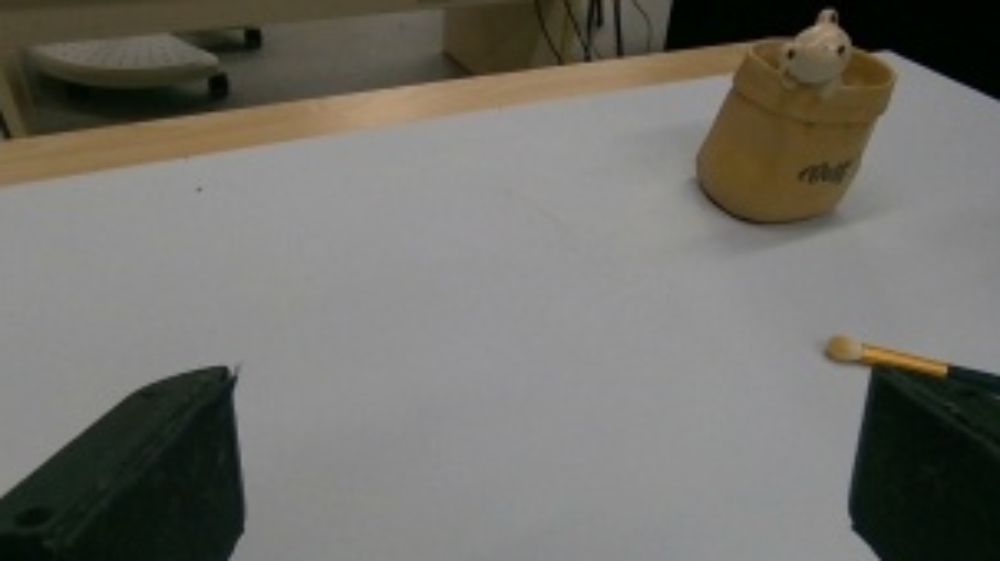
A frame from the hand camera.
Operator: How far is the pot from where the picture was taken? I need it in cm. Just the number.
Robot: 35.7
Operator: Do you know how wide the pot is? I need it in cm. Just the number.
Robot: 7.4
